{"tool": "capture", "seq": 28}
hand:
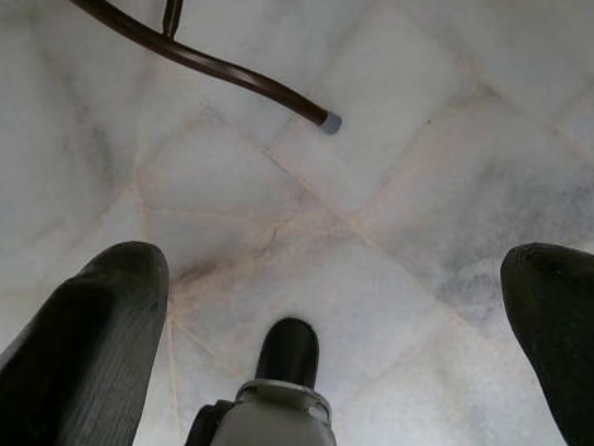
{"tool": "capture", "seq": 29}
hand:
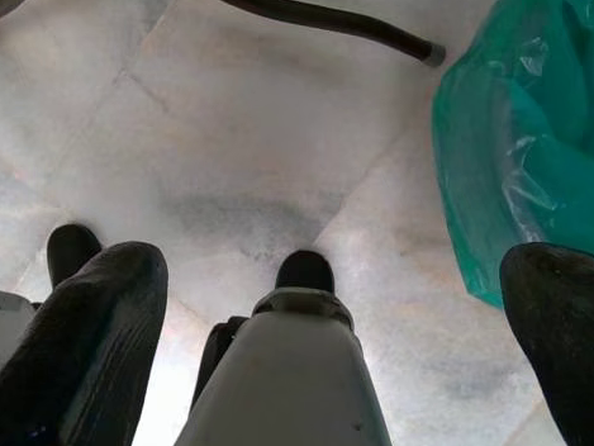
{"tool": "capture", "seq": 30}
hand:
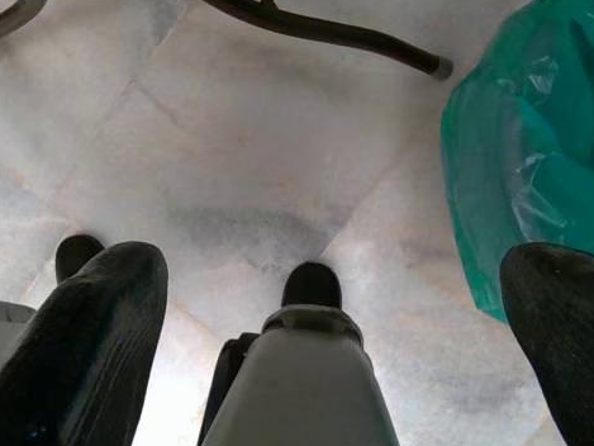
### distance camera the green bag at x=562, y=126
0.346m

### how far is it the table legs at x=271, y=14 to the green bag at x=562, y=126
0.272m

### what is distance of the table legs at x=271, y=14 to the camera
0.478m

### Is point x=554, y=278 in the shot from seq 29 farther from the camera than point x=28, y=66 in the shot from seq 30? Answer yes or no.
no

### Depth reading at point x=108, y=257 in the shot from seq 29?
0.086m

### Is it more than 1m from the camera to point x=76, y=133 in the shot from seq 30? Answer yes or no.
no

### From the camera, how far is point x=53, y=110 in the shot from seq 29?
0.613m

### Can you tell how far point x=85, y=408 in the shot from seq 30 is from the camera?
0.060m

